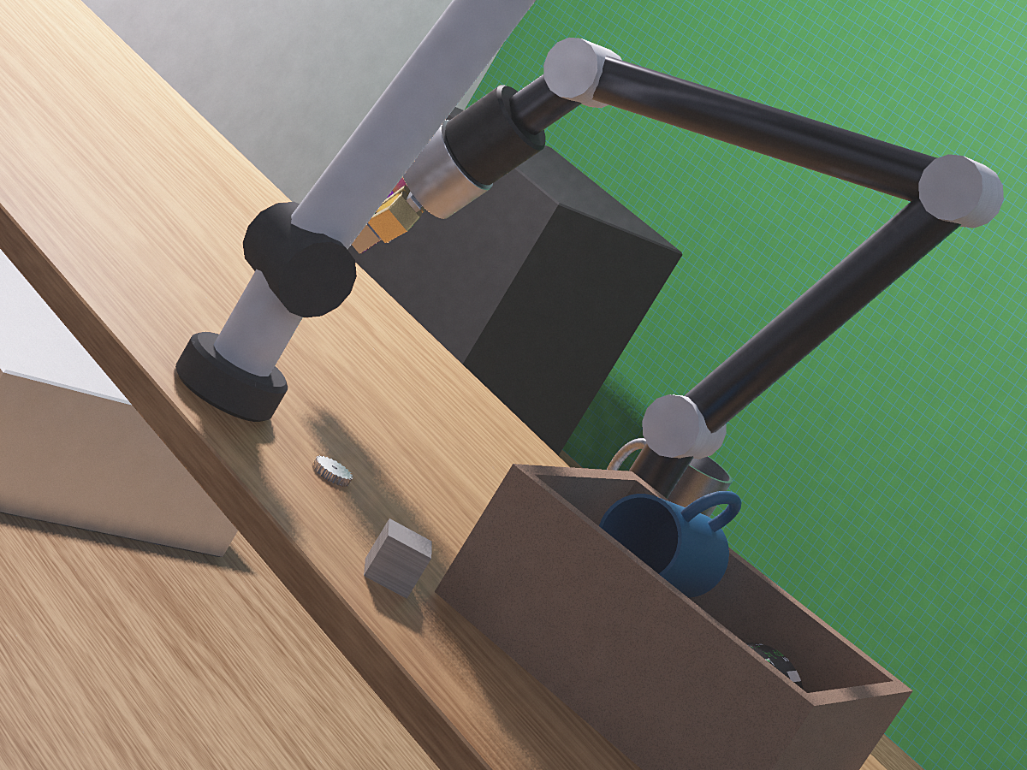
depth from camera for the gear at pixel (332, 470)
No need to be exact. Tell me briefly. 6 ft or so.
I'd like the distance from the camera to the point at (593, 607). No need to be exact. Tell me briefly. About 6 ft from the camera.
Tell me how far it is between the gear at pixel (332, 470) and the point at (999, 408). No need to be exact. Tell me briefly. It comes to 11 ft.
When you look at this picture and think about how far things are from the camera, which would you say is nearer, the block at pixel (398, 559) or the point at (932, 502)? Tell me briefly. Should be the block at pixel (398, 559).
